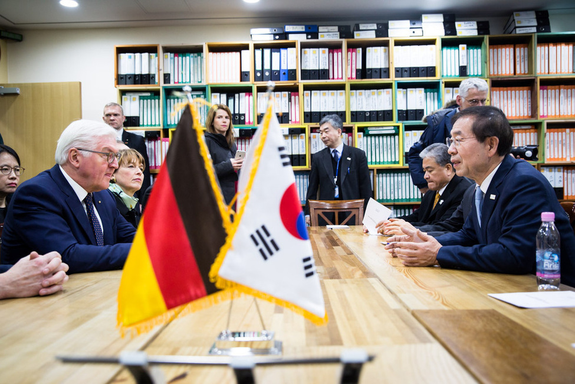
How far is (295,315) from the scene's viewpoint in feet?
3.26

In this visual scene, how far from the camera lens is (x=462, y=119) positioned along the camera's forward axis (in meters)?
1.79

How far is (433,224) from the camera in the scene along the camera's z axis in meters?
2.71

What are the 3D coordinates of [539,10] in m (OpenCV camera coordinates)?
(2.80, -2.01, 4.51)

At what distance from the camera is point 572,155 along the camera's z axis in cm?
434

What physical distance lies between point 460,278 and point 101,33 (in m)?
4.98

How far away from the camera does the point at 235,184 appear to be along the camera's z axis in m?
3.63

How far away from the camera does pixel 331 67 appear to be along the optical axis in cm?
438

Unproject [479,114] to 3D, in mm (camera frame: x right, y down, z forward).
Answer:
(818, -330, 1731)

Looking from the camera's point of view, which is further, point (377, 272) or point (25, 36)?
point (25, 36)

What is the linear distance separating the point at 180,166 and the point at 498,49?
4511mm

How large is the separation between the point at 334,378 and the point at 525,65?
471cm

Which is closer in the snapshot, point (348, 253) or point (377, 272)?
point (377, 272)

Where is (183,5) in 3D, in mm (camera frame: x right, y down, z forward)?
(-1088, -1951, 4266)

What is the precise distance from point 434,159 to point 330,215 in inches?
45.2

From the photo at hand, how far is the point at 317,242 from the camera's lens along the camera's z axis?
221cm

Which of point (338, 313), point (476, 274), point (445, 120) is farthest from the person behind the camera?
point (445, 120)

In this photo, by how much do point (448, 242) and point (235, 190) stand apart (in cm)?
211

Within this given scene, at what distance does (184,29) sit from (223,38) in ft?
1.59

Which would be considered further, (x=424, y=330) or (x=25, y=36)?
(x=25, y=36)

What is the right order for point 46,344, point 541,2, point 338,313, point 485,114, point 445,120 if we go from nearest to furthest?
1. point 46,344
2. point 338,313
3. point 485,114
4. point 445,120
5. point 541,2

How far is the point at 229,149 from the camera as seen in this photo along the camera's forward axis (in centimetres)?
375

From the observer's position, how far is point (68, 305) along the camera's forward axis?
3.57ft
